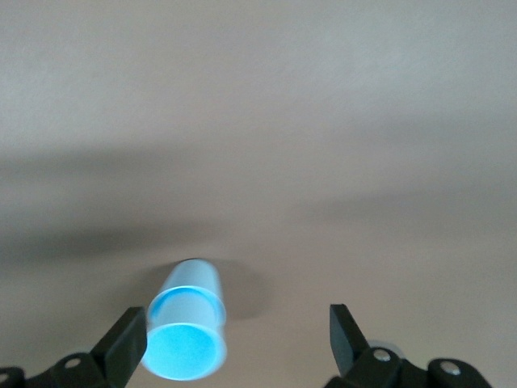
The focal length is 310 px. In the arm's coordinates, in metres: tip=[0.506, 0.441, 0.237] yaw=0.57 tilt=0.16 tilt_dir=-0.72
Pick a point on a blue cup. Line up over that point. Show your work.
Blue cup: at (176, 322)
Where the gripper would land: (241, 194)
Error right in the image ≈ -0.059 m
Error up in the image ≈ -0.081 m
Image right, in the arm's axes = (cos(yaw), sin(yaw)) = (cos(0.57), sin(0.57)) = (0.842, 0.540)
Image up, in the arm's axes = (-sin(yaw), cos(yaw)) = (-0.540, 0.842)
Move = error right × image right + error up × image up = -0.059 × (0.842, 0.540) + (-0.081) × (-0.540, 0.842) = (-0.006, -0.100) m
Target = tip + move = (0.506, 0.441) + (-0.006, -0.100) = (0.500, 0.341) m
Distance to move = √((-0.006)² + (-0.100)²) = 0.100 m
Lined up to begin with (within 0.02 m)? 0.100 ≥ 0.02, so no
